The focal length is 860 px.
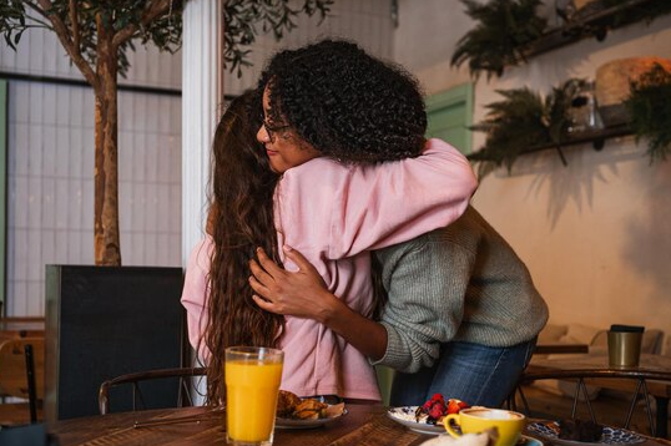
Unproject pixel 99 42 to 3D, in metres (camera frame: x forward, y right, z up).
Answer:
(2.44, -0.67, 0.51)

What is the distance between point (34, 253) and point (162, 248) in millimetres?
765

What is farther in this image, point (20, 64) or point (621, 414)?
point (20, 64)

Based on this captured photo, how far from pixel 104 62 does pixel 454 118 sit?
11.1 feet

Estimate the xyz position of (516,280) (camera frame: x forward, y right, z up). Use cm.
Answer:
(180, 38, -12)

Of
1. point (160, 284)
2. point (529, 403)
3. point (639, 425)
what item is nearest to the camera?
point (160, 284)

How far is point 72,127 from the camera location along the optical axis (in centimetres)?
520

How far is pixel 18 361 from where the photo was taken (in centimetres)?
306

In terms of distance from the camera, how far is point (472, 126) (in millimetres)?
4735

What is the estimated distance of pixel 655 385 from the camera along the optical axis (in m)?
2.51

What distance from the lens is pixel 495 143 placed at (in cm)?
454

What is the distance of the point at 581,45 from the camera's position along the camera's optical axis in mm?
4364

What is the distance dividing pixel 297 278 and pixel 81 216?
13.1 feet

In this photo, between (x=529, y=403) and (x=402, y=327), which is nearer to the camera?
(x=402, y=327)

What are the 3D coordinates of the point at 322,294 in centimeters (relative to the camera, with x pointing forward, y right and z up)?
(148, -2, -12)

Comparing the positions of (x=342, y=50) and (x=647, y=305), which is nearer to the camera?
(x=342, y=50)

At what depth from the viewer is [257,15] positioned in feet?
9.07

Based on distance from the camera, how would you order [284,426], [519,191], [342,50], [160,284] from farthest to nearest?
[519,191] > [160,284] > [342,50] > [284,426]

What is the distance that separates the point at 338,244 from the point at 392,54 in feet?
15.9

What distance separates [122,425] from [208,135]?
45.8 inches

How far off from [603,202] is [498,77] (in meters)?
1.14

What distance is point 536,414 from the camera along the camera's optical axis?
3819 mm

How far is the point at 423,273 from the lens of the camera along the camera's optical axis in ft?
5.24
